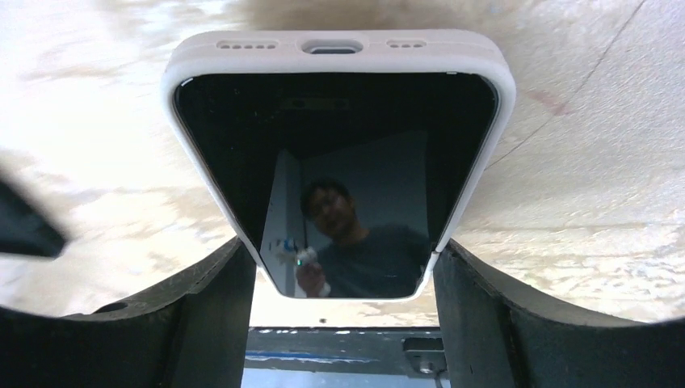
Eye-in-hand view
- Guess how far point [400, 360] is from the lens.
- 0.31 metres
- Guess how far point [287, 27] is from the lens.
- 0.10 metres
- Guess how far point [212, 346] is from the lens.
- 0.08 metres
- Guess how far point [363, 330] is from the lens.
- 0.27 metres
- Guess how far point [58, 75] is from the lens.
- 0.12 metres
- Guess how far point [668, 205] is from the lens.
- 0.13 metres
